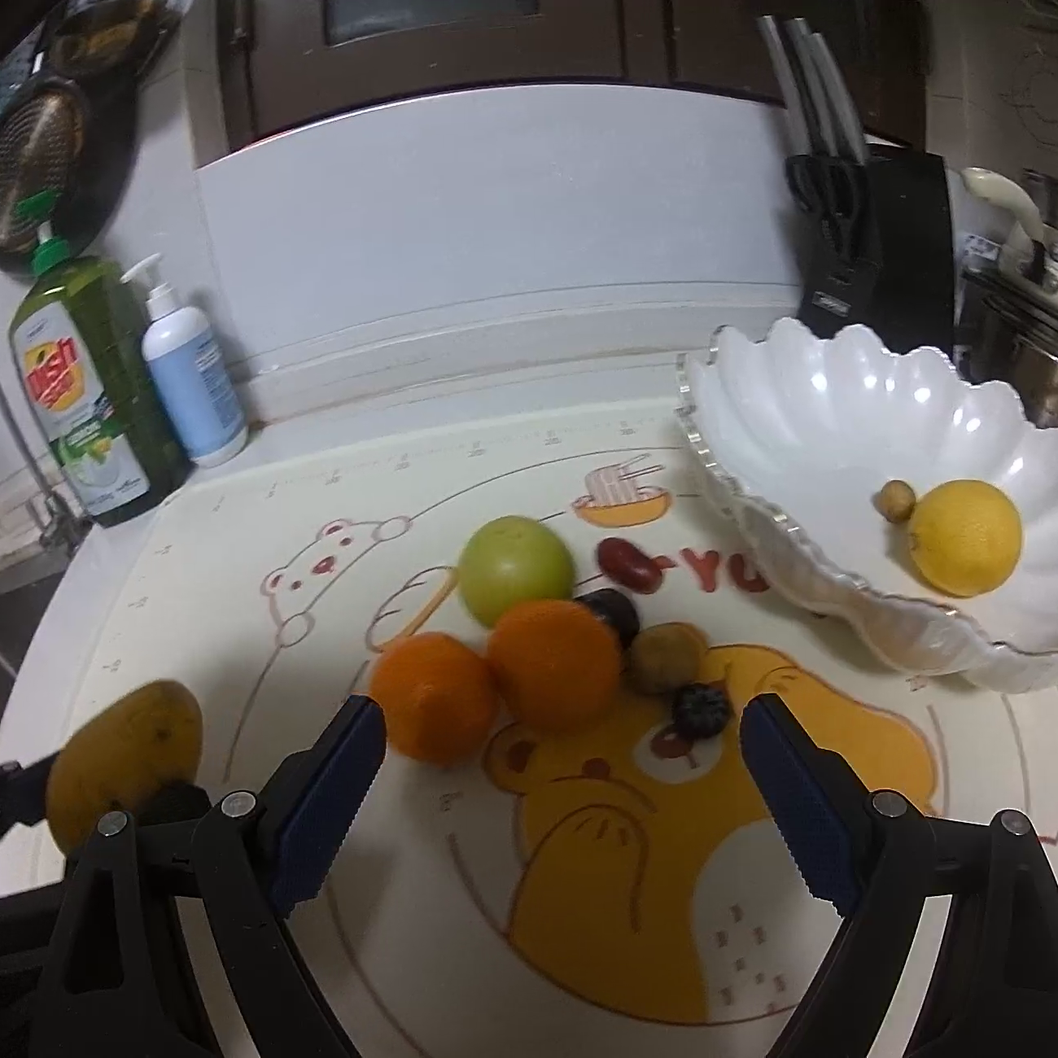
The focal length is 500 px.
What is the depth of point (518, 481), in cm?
28.8
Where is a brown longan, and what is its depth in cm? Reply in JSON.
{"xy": [666, 657], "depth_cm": 17.4}
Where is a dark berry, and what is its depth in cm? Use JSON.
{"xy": [701, 709], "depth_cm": 16.5}
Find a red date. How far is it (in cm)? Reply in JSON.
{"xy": [628, 562], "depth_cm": 21.6}
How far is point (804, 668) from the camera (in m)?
0.19
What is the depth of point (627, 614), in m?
0.19
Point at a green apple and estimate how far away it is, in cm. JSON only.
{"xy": [516, 569], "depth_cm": 18.7}
